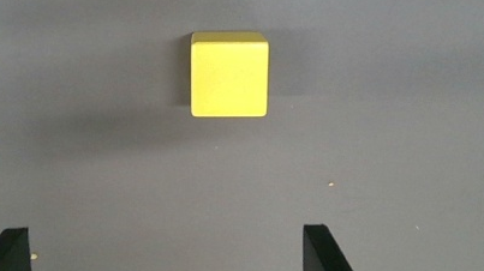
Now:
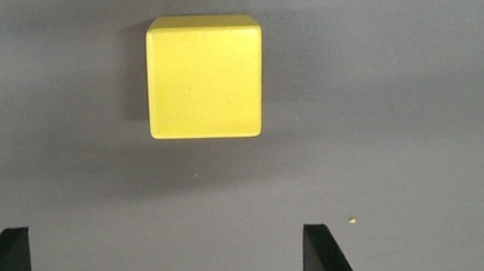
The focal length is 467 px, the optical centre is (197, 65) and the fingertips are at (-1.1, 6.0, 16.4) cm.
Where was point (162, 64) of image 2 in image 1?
[201, 66]
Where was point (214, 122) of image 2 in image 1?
[235, 106]
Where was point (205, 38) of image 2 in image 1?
[230, 50]
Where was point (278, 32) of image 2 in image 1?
[280, 45]
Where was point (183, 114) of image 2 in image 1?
[214, 100]
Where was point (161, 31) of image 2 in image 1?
[201, 44]
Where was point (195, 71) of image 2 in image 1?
[223, 71]
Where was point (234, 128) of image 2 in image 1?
[248, 111]
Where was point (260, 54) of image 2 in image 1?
[267, 61]
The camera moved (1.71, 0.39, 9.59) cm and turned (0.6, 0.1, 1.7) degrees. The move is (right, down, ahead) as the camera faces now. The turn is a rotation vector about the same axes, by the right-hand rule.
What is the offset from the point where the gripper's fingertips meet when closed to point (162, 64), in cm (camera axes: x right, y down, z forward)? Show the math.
Same point in image 1: (201, 66)
Lens distortion: small
Corrected for the turn = (201, 66) rotated by (-0.6, -0.1, -1.7) degrees = (200, 71)
Shift in x = 200 - 162 = 38 px
Pixels from centre = 200 - 197 = 3 px
Depth = (focal length · move right - pixels from centre · move ahead) / shift = (467 · 1.71 - 3 · 9.59) / 38 = (798.57 - 28.77) / 38 = 769.8 / 38 = 20.3 cm
Right of the camera = (x - centre x) · depth / focal length = (162 - 197) · 20.3 / 467 = -1.5 cm
Down from the camera = (y - centre y) · depth / focal length = (64 - 65) · 20.3 / 467 = 0.0 cm
From the fingertips = (right, down, depth) - fingertips = (-1.5, 0.0, 20.3) - (-1.1, 6.0, 16.4) = (-0.4, -6.0, 3.9) cm
Between the fingers? no
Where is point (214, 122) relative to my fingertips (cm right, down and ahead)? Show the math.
Same point in image 1: (235, 106)
Lens distortion: small
Corrected for the turn = (235, 106) rotated by (-0.6, -0.1, -1.7) degrees = (235, 110)
Shift in x = 235 - 214 = 21 px
Pixels from centre = 235 - 197 = 38 px
Depth = (focal length · move right - pixels from centre · move ahead) / shift = (467 · 1.71 - 38 · 9.59) / 21 = (798.57 - 364.42) / 21 = 434.15 / 21 = 20.7 cm
Right of the camera = (x - centre x) · depth / focal length = (214 - 197) · 20.7 / 467 = 0.8 cm
Down from the camera = (y - centre y) · depth / focal length = (122 - 65) · 20.7 / 467 = 2.5 cm
From the fingertips = (right, down, depth) - fingertips = (0.8, 2.5, 20.7) - (-1.1, 6.0, 16.4) = (1.9, -3.5, 4.3) cm
Between the fingers? no
